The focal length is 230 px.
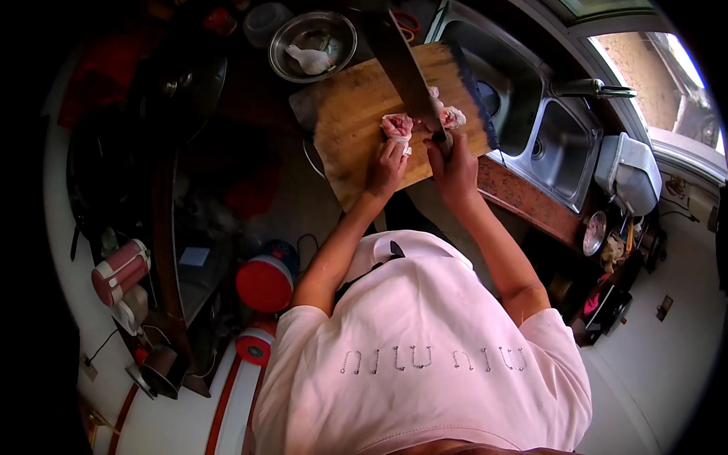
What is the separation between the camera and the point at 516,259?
0.34 metres

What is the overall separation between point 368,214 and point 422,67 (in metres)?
0.36

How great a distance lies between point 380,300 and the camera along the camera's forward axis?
268 mm

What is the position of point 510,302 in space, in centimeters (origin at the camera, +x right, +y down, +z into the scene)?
(23.7, 11.7, 35.9)

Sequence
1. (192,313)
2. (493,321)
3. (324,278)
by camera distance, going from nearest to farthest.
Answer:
(493,321) → (324,278) → (192,313)

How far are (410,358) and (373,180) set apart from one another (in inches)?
14.10

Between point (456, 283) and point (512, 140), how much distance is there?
717 mm

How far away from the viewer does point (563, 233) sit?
674mm

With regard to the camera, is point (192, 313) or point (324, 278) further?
point (192, 313)

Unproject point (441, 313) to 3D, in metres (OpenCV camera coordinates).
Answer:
(0.072, 0.085, 0.247)

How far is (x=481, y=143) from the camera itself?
513mm

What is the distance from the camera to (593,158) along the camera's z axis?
1.881 feet

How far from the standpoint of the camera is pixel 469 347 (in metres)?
0.20

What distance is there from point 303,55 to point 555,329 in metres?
0.68

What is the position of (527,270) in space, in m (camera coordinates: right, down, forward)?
(0.255, 0.057, 0.336)

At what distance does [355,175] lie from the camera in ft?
1.70

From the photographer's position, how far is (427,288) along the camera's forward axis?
28.2 centimetres

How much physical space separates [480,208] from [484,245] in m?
0.06

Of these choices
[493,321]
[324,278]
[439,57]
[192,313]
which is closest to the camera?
[493,321]

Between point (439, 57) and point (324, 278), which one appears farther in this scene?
point (439, 57)

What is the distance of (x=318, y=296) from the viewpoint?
1.110 feet

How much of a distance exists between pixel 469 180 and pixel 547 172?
760 mm

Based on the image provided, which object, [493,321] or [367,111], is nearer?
[493,321]
